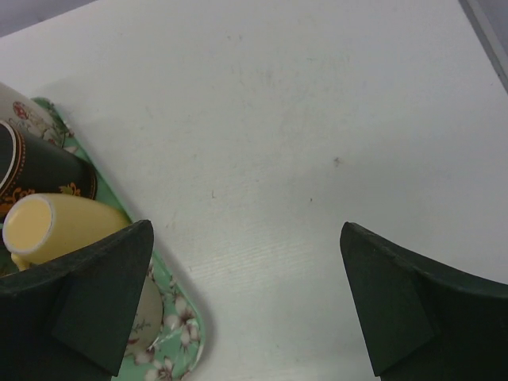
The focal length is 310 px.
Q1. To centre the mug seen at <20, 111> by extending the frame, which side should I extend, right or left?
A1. Left.

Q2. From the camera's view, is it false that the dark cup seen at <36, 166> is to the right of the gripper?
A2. Yes.

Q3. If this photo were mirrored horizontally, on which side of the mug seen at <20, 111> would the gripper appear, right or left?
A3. Left.

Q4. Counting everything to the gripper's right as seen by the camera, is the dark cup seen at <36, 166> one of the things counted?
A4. No.

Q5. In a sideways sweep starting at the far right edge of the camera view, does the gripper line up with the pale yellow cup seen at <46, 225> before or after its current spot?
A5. After.

